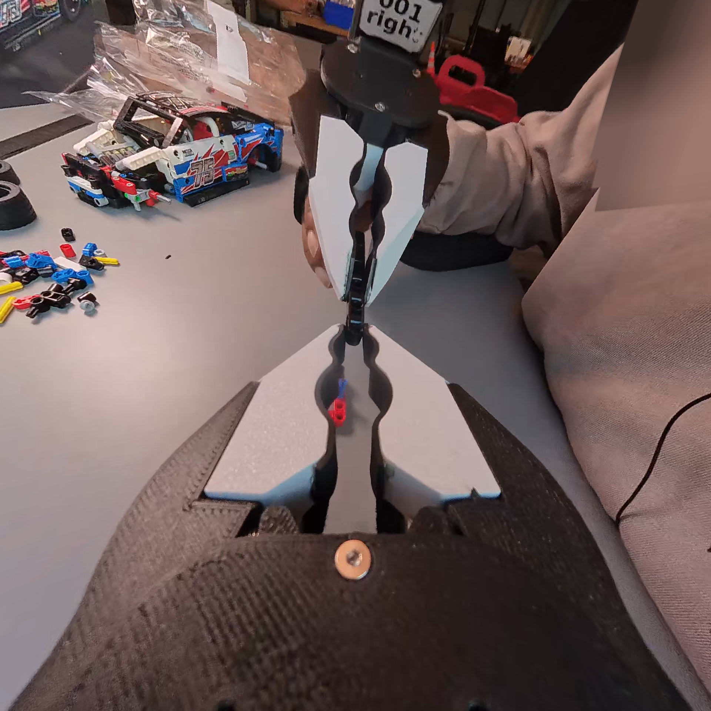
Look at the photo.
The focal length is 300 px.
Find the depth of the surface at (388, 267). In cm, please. 15.7cm
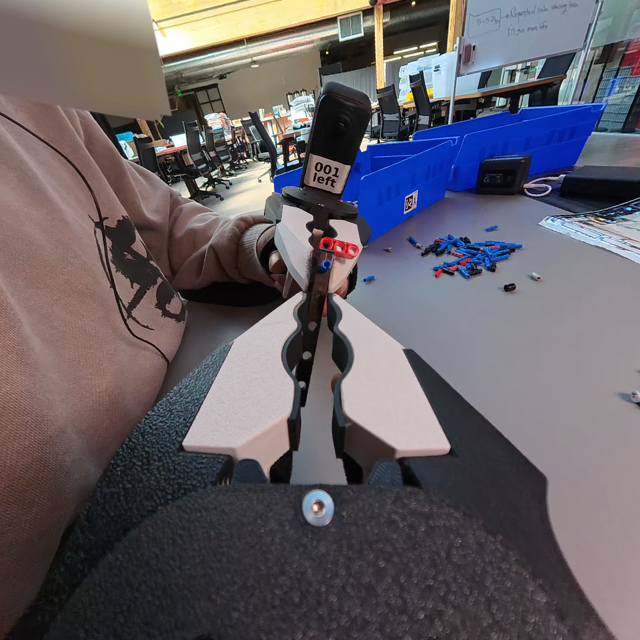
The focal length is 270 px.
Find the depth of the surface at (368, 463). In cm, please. 7.2cm
